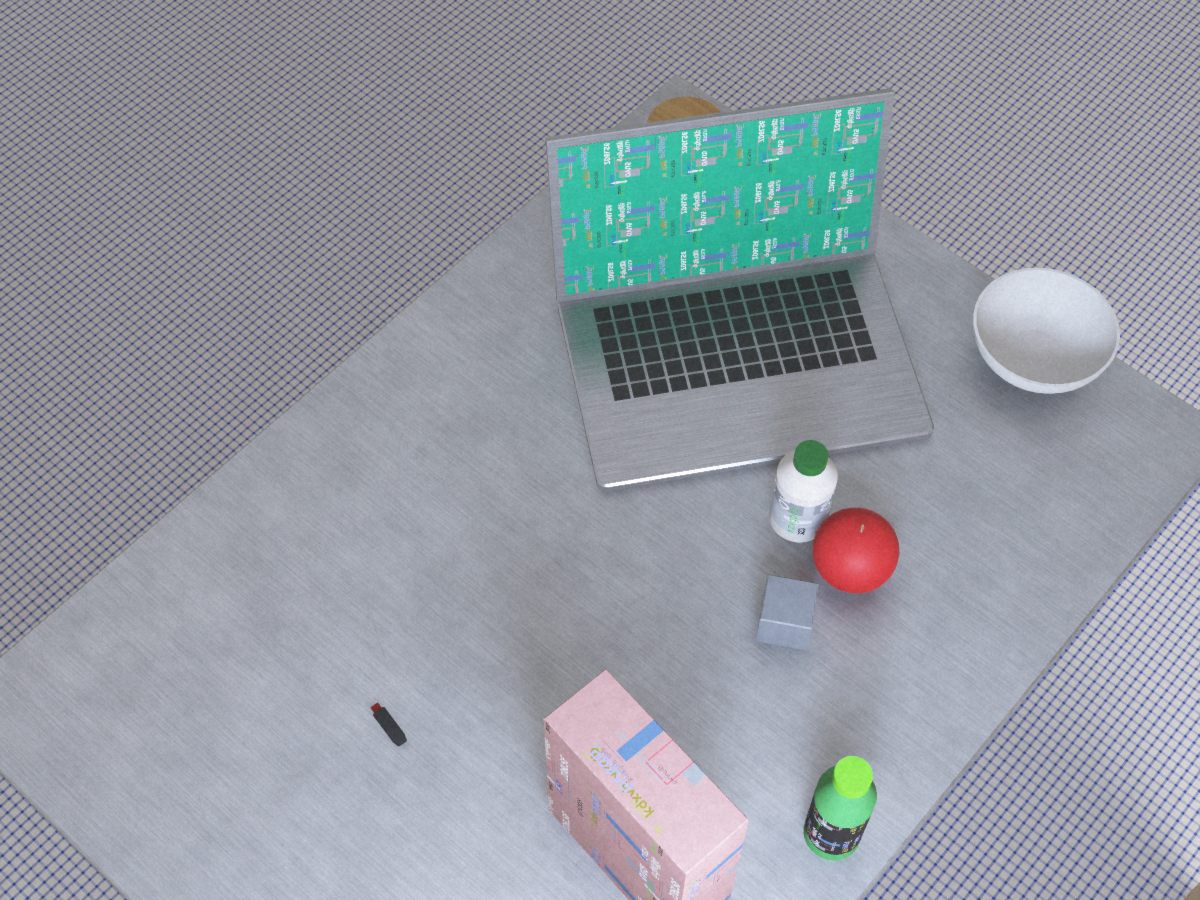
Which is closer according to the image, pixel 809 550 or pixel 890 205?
pixel 809 550

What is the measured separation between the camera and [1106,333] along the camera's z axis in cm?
168.3

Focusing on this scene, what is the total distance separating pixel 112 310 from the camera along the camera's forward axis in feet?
9.44

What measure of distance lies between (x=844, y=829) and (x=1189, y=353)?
1729 millimetres

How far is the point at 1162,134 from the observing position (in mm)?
3093

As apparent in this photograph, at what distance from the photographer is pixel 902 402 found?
1665 mm

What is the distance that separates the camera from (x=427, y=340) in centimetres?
171.4

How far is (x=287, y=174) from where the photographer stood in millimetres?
3032

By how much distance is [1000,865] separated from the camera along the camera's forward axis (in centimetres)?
239.6

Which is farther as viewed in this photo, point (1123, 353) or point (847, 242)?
point (1123, 353)

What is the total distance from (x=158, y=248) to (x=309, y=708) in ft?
5.33

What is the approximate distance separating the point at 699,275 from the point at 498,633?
433mm

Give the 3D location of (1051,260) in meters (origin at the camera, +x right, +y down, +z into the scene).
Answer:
(0.773, -0.324, 2.944)

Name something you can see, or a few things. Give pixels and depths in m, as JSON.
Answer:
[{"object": "bowl", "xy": [1045, 330], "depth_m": 1.720}]

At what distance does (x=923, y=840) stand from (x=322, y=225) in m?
1.44

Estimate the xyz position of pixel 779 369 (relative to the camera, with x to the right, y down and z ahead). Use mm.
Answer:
(176, -79, 1683)

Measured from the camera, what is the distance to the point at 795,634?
151.7 cm
